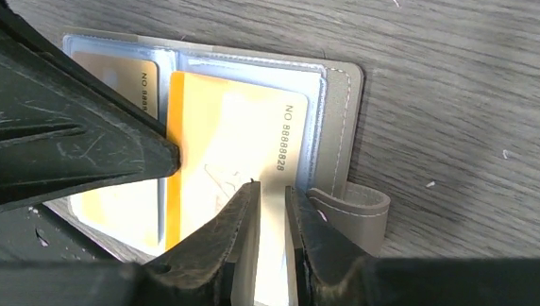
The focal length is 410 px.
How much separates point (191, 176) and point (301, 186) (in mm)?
48

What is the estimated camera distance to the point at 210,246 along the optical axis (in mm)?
89

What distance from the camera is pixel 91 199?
8.01 inches

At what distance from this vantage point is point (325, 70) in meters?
0.139

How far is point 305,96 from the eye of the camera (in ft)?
0.465

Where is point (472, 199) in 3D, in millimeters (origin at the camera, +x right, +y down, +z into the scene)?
(63, 14, 125)

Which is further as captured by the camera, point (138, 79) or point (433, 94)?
point (138, 79)

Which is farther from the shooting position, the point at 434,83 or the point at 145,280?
the point at 434,83

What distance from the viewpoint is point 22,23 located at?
0.147 metres

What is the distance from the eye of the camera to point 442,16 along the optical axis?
12.2 centimetres

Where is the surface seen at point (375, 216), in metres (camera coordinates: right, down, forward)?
(0.033, 0.020, 0.128)

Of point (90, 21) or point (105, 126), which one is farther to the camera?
point (90, 21)

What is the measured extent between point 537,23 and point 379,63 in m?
0.045

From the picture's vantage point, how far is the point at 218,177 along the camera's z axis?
163mm

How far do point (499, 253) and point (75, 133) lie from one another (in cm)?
14.5

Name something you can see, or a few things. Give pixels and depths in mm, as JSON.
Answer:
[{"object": "card holder", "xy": [341, 130], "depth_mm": 140}, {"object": "orange card", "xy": [233, 130], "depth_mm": 156}]

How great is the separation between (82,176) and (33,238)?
147 mm

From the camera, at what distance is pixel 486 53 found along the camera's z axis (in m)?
0.117
